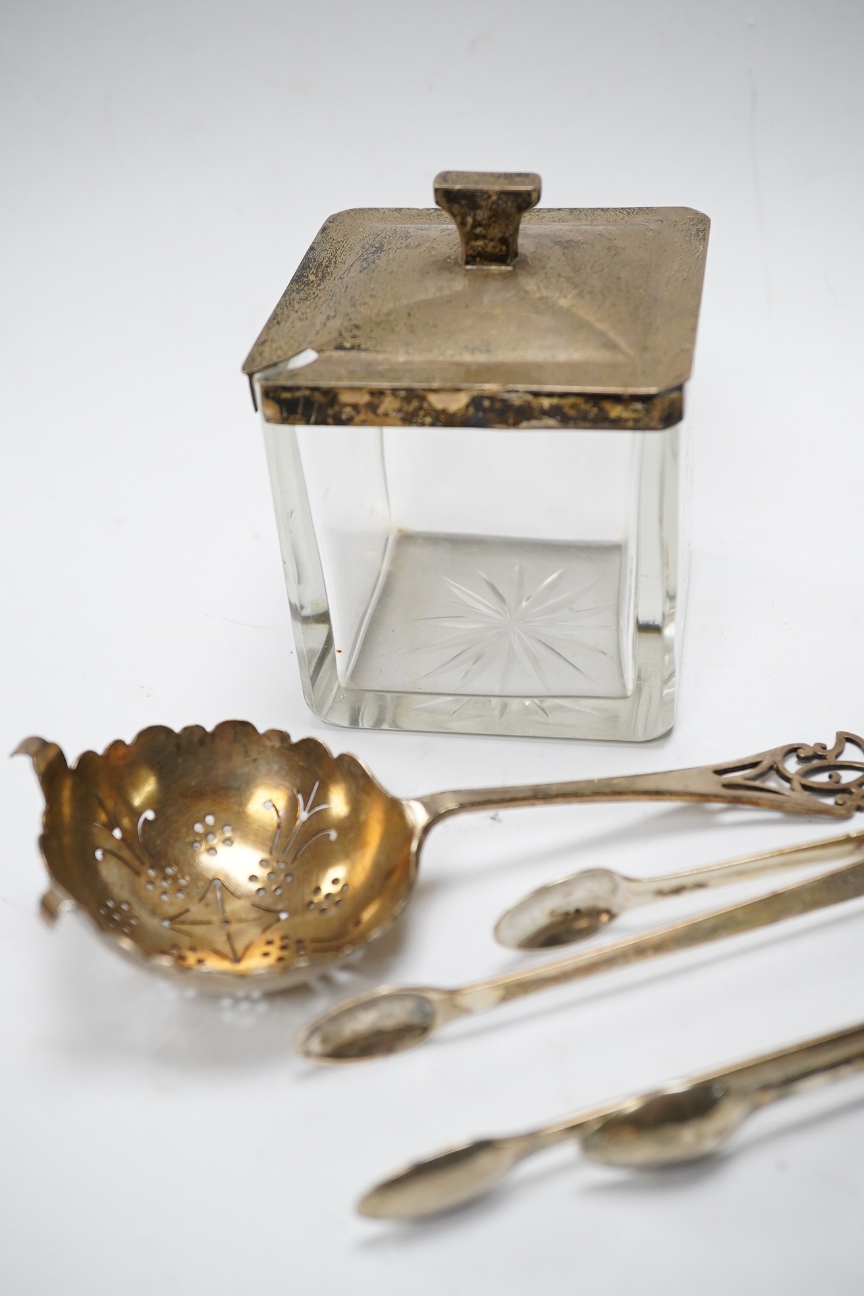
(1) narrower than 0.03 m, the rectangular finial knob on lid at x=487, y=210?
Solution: yes
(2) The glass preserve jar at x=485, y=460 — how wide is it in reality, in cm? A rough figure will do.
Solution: roughly 9 cm
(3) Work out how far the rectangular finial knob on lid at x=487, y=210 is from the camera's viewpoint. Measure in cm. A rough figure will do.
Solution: roughly 43 cm
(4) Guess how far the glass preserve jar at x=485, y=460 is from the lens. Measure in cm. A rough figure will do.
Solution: roughly 45 cm
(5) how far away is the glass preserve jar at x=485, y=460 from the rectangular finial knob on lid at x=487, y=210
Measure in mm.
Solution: roughly 52 mm
